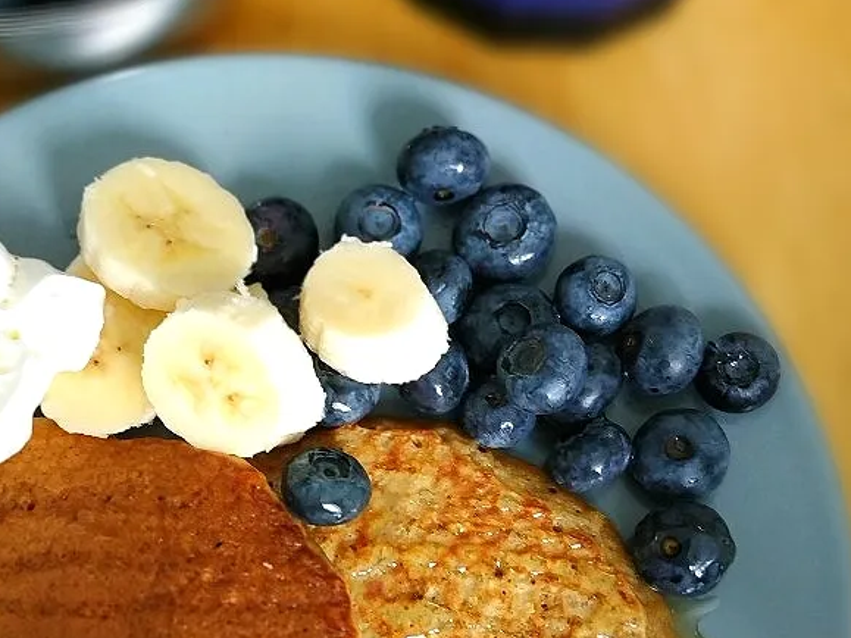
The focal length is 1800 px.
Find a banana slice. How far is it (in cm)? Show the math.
Position in the image: (232, 375)
Edge pixels: (153, 334), (319, 419)
Span in pixels = √((319 - 153)² + (419 - 334)²) = 186 px
Actual span ≈ 3.3 cm
Distance from the camera = focal length · actual span / span in pixels = 1800 · 3.3 / 186 = 31.9 cm
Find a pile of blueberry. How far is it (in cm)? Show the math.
Position in the image: (537, 352)
Edge pixels: (271, 199), (732, 543)
Span in pixels = √((732 - 271)² + (543 - 199)²) = 575 px
Actual span ≈ 10.6 cm
Distance from the camera = focal length · actual span / span in pixels = 1800 · 10.6 / 575 = 33.2 cm
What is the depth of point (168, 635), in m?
0.309
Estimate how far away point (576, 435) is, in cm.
32.9
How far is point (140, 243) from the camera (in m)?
0.327
